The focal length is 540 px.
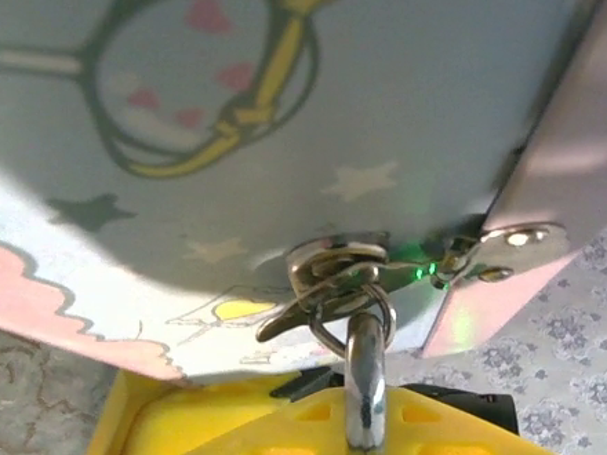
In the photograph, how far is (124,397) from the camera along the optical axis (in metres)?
0.130

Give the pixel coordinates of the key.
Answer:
(280, 320)

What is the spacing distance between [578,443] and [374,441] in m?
0.659

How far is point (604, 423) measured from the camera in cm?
60.1

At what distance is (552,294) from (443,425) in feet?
2.112

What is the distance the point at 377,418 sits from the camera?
0.216 ft

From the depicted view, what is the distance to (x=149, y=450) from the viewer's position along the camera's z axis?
12.6 centimetres

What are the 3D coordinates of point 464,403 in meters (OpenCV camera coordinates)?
(0.078, 0.085, 0.258)

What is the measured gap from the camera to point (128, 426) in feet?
0.418

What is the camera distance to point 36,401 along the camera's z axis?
0.186m

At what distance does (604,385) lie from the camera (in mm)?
610

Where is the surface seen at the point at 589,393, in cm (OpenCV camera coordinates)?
(33.8, 19.7, 61.1)

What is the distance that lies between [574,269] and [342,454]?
26.38 inches

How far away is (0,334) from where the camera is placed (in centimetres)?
16.1
